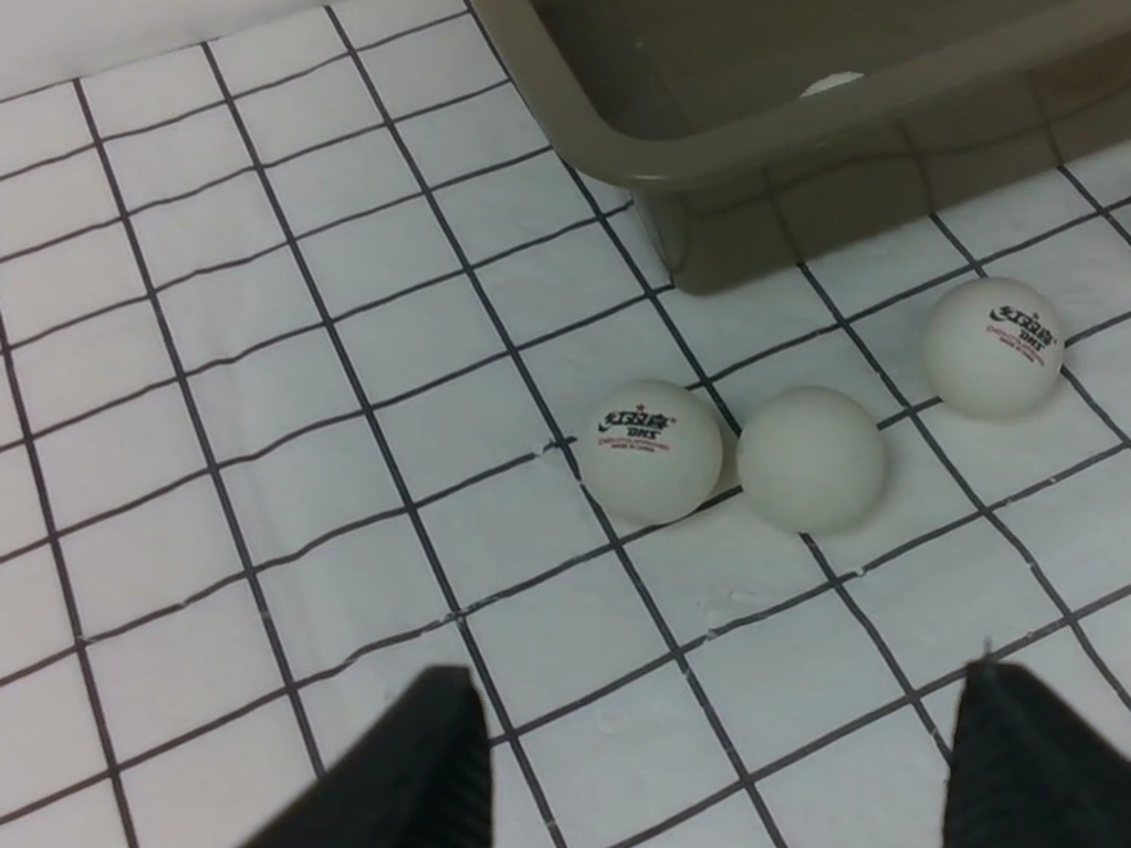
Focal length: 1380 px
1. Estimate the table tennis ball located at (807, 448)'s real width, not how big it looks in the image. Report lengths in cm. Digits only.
3.9
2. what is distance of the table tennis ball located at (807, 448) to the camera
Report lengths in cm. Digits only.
35.7
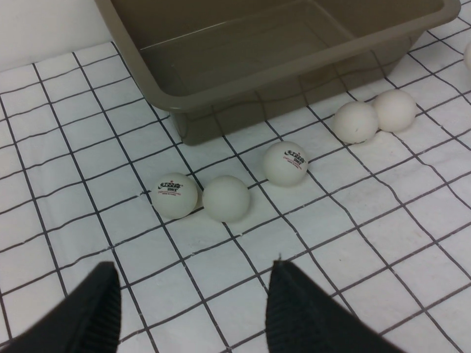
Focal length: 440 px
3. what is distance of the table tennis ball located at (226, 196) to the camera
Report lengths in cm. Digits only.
35.6
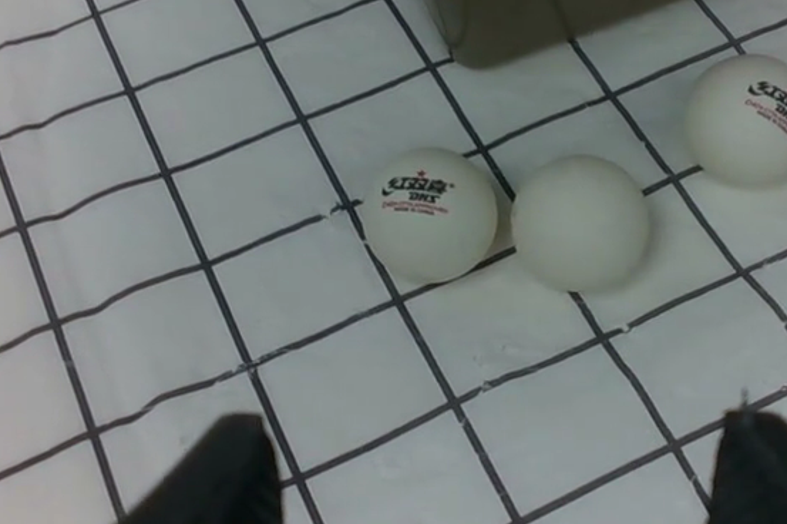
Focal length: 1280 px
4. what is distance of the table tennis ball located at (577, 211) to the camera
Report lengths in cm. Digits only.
35.6
